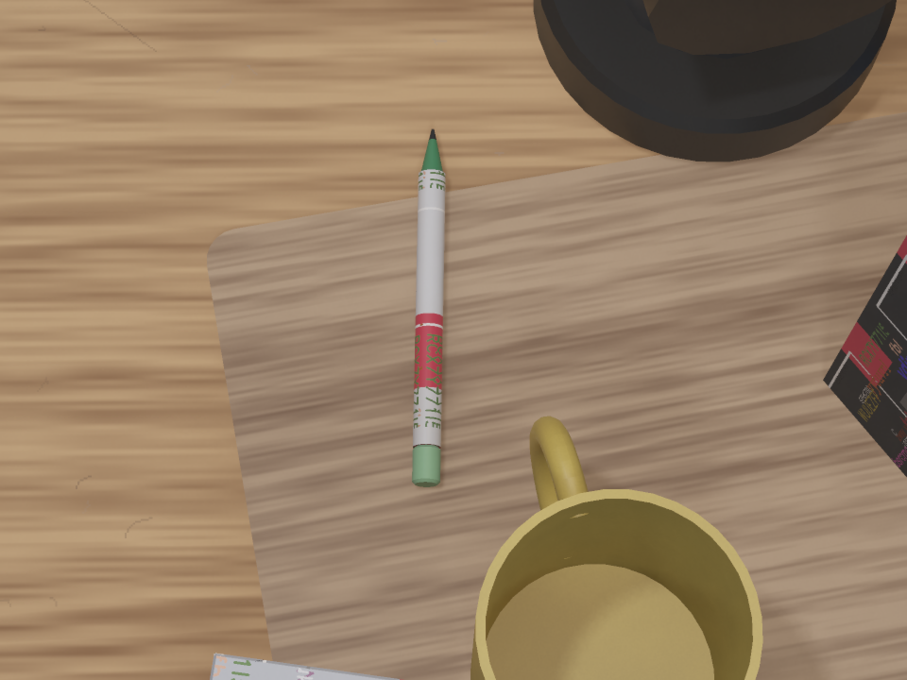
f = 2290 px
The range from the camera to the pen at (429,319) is 81.6 cm.
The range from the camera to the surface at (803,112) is 81.7 cm.
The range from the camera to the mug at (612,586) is 79.4 cm.
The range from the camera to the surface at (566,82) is 84.3 cm.
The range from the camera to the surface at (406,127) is 85.1 cm.
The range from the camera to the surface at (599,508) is 71.4 cm.
